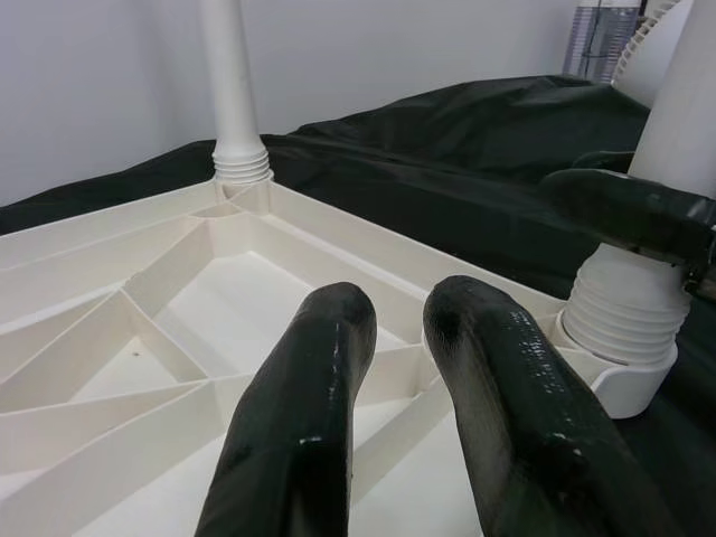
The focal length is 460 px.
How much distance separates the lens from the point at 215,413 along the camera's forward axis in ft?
0.65

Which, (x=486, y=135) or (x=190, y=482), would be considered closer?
(x=190, y=482)

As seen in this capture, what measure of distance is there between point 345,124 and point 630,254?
1.769ft

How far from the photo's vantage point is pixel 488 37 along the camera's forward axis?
2.807 feet

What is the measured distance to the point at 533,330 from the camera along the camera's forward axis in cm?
7.1

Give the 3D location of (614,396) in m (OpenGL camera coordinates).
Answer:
(0.116, -0.059, -0.207)

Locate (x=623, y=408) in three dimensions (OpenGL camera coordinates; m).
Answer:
(0.122, -0.066, -0.211)

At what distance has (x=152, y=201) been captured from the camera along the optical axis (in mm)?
346

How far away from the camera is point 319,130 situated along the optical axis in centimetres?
64.3

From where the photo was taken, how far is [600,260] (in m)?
0.20

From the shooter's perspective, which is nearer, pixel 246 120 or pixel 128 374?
pixel 128 374

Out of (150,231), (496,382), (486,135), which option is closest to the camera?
(496,382)

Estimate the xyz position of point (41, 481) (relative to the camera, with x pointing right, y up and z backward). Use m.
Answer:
(-0.116, -0.077, -0.163)

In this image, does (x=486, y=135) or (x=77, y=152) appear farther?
(x=486, y=135)

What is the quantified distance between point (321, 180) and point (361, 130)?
23.2 centimetres

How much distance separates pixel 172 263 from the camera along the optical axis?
0.31m

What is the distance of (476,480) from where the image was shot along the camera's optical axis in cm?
7.4

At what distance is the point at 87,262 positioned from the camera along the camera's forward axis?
0.30 m

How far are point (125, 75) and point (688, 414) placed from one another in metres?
0.52

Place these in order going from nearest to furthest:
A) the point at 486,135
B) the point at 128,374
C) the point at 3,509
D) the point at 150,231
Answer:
the point at 3,509 < the point at 128,374 < the point at 150,231 < the point at 486,135

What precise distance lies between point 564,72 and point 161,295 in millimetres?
1077

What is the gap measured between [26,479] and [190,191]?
238 mm

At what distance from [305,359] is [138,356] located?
0.22m
